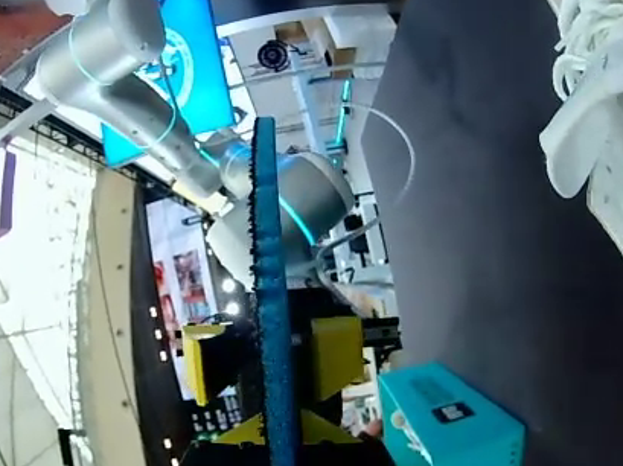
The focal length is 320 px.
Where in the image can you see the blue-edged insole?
[267, 296]

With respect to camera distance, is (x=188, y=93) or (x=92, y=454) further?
(x=92, y=454)

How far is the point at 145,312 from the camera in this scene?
5.638m

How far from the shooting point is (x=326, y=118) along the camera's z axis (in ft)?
16.086

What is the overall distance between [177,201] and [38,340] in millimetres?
3816

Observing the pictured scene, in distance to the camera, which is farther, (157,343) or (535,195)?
(157,343)

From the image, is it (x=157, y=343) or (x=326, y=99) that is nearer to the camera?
(x=326, y=99)

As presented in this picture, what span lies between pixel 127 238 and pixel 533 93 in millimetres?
6553

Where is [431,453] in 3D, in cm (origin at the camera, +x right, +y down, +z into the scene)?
(15.3, 25.7, 30.2)

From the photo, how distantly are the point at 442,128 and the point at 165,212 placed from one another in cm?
655.0

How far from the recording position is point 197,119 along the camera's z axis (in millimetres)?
1311

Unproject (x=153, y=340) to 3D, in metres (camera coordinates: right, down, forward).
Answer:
(-3.161, 2.058, 5.601)

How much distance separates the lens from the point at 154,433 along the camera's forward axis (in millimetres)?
4745

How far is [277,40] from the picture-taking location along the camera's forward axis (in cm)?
263.8

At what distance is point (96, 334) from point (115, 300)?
2.434 ft

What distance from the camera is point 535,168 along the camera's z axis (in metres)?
0.265

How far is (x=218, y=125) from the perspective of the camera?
1327mm

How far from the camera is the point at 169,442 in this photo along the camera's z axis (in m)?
5.005
